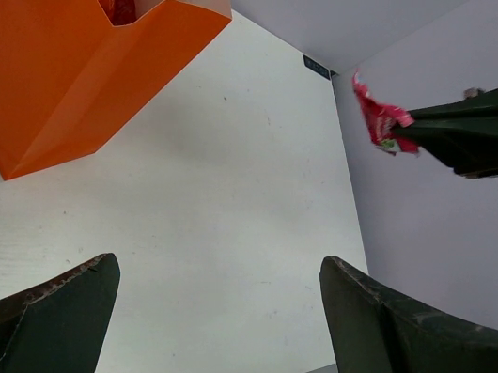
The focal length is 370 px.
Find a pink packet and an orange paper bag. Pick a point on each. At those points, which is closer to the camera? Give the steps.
Pink packet: at (382, 116), depth ≈ 29.7 cm
Orange paper bag: at (48, 79), depth ≈ 25.7 cm
Depths: 25.7 < 29.7
Answer: orange paper bag
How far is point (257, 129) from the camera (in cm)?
69.5
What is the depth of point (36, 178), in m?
0.408
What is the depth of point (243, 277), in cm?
57.9
